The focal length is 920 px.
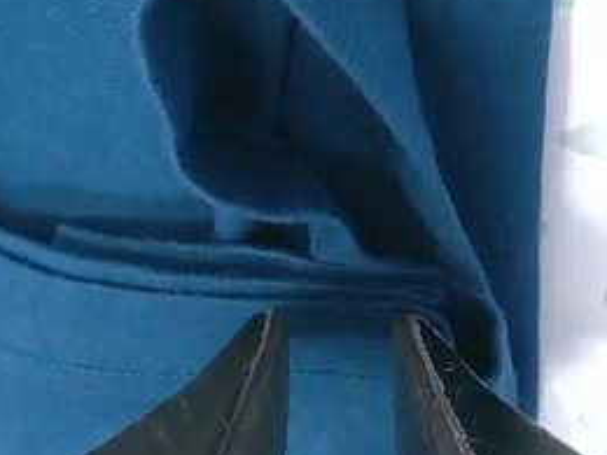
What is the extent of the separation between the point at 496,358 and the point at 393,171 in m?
0.036

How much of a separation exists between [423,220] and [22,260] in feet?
0.280

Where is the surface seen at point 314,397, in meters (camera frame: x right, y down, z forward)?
(0.002, 0.031, 0.170)

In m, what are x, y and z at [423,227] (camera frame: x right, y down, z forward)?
(0.020, 0.000, 0.153)

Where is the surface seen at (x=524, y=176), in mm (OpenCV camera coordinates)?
(35, -8, 142)

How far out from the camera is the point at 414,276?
154 millimetres

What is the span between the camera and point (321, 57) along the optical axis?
149 millimetres

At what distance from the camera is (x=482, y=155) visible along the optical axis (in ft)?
0.474

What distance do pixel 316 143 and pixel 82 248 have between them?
5.6 centimetres

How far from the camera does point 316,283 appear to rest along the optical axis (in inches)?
6.28

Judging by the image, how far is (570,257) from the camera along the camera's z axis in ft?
0.487

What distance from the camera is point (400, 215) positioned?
0.155 m

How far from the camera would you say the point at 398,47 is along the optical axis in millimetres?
137

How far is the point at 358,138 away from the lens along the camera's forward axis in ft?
0.501

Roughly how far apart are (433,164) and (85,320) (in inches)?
3.16

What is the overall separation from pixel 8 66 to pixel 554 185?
10.7 cm

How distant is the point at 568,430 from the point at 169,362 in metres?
0.076

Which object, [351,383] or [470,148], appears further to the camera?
[351,383]

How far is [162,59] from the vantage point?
14.7cm
